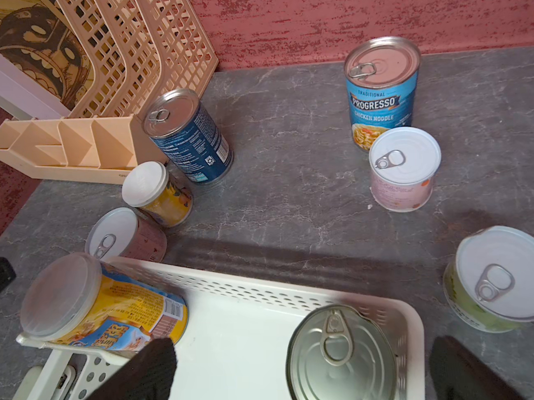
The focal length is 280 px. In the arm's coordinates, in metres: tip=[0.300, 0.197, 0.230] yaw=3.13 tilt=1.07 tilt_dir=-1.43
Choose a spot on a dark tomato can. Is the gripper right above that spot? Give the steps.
Dark tomato can: pixel (341, 370)
Spot straight below the gripper: (343, 375)
Offset right in the picture ≈ -0.001 m
Offset up in the picture ≈ 0.002 m
Picture right, in the arm's axes = (cos(yaw), sin(yaw)) = (cos(3.13), sin(3.13)) = (-1.000, 0.012)
Picture up, in the arm's axes = (-sin(yaw), cos(yaw)) = (-0.012, -1.000)
Move = offset right × picture right + offset up × picture up = -0.001 × (-1.000, 0.012) + 0.002 × (-0.012, -1.000) = (0.001, -0.002) m
Target = tip + move = (0.300, 0.197) + (0.001, -0.002) = (0.301, 0.195) m
Length of the move = √(0.001² + (-0.002)²) = 0.002 m
Lined up (within 0.02 m)? 0.002 < 0.02, so yes
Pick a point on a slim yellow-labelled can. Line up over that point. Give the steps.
Slim yellow-labelled can: pixel (109, 301)
Spot straight below the gripper: (343, 375)
Offset right in the picture ≈ -0.196 m
Offset up in the picture ≈ 0.051 m
Picture right, in the arm's axes = (cos(yaw), sin(yaw)) = (cos(3.13), sin(3.13)) = (-1.000, 0.012)
Picture up, in the arm's axes = (-sin(yaw), cos(yaw)) = (-0.012, -1.000)
Move = offset right × picture right + offset up × picture up = -0.196 × (-1.000, 0.012) + 0.051 × (-0.012, -1.000) = (0.195, -0.053) m
Target = tip + move = (0.300, 0.197) + (0.195, -0.053) = (0.495, 0.144) m
Length of the move = √(0.195² + (-0.053)²) = 0.202 m
Lined up before moving (within 0.02 m)? 0.202 ≥ 0.02, so no
